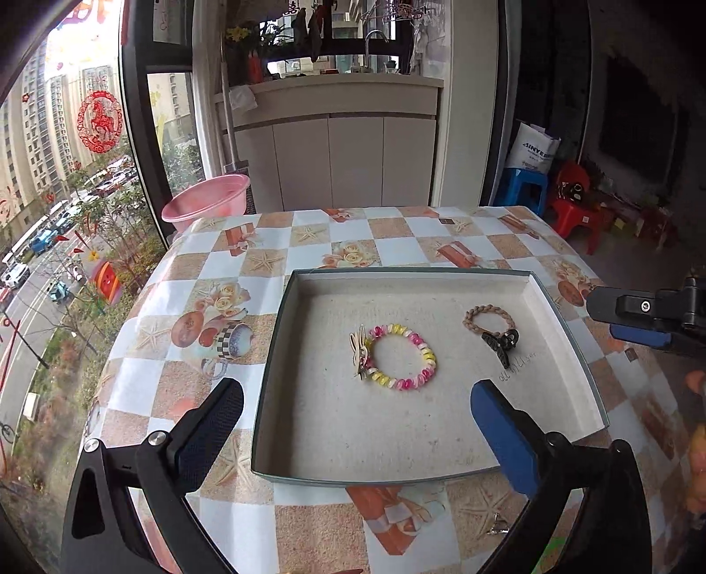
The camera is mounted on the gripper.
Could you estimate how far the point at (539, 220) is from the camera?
472 mm
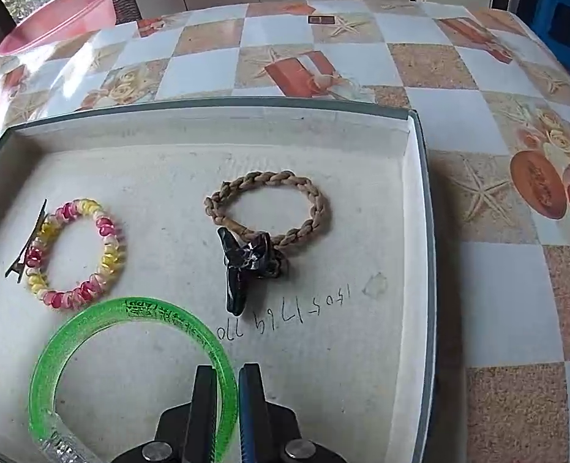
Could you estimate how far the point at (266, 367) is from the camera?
153 mm
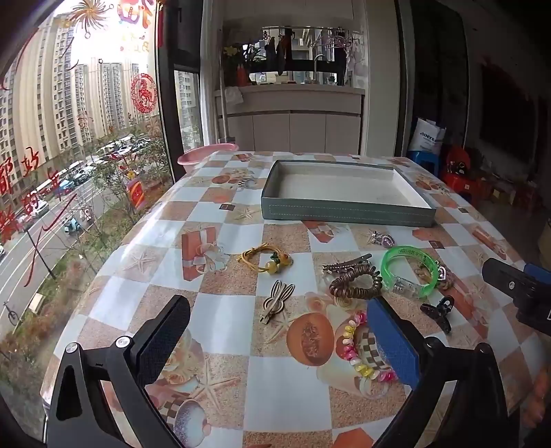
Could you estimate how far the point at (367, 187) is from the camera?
415 mm
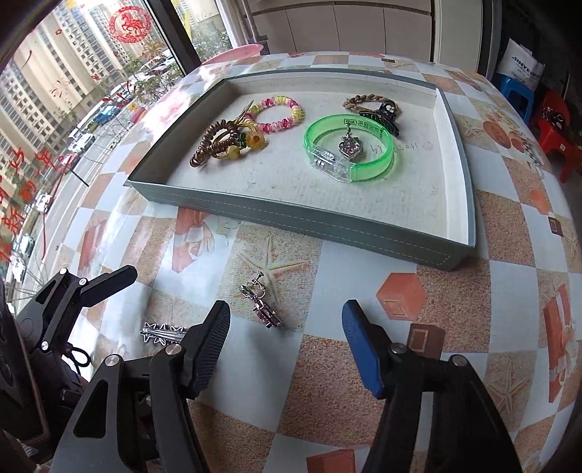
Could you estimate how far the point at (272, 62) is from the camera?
329 mm
